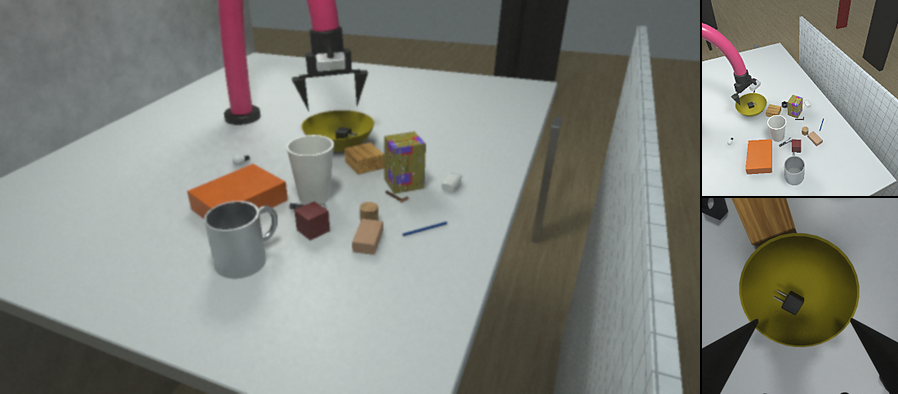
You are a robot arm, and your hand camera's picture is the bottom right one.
The approach depth from the fingertips to the block is about 51 mm.
Compared with the jaws, the plug is off to the left.
For the jaws to reach the nut, they need to travel 114 mm left, 123 mm up and 70 mm forward.
Along the tool axis, the plug sits beyond the tool tip by 53 mm.
The arm's lateral step to align the jaws with the block is 47 mm left.
Going by the hand-eye camera, the hand must shift toward the block up.
